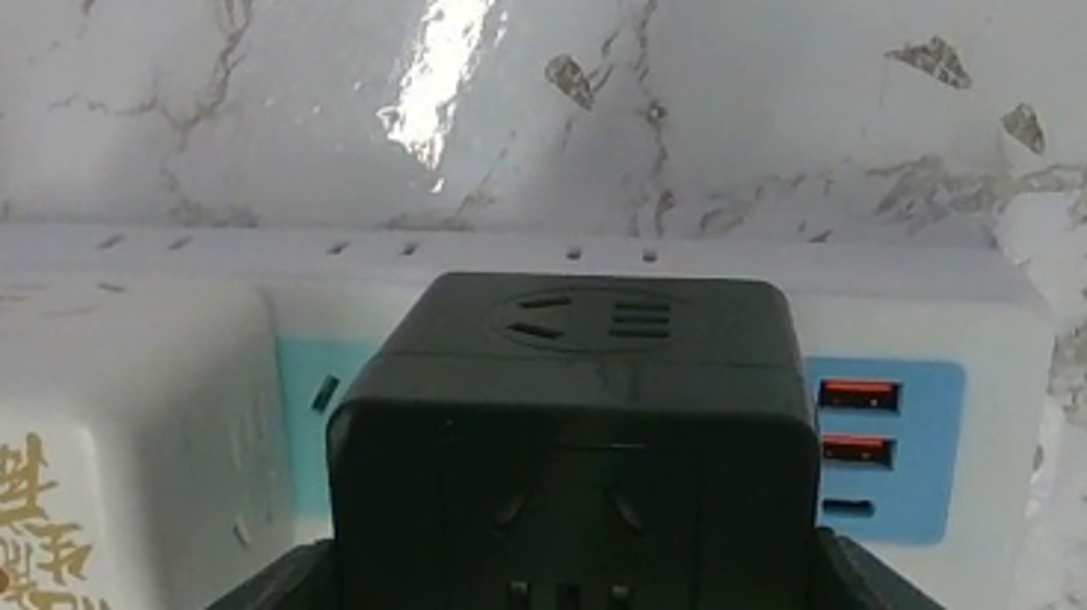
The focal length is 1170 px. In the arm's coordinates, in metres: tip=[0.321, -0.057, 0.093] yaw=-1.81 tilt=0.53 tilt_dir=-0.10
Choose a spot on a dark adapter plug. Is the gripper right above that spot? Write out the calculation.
Dark adapter plug: at (576, 457)
Where the gripper would land: (569, 569)
Error right in the image ≈ 0.002 m
Error up in the image ≈ 0.019 m
Image right, in the arm's axes = (cos(yaw), sin(yaw)) = (cos(-1.81), sin(-1.81)) = (-0.237, -0.972)
Image up, in the arm's axes = (-sin(yaw), cos(yaw)) = (0.972, -0.237)
Move = error right · image right + error up · image up = 0.002 · (-0.237, -0.972) + 0.019 · (0.972, -0.237) = (0.018, -0.006) m
Goal = tip + move = (0.321, -0.057) + (0.018, -0.006) = (0.339, -0.063) m
Length of the move = √(0.018² + (-0.006)²) = 0.019 m
Lined up (within 0.02 m)? 0.019 < 0.02, so yes
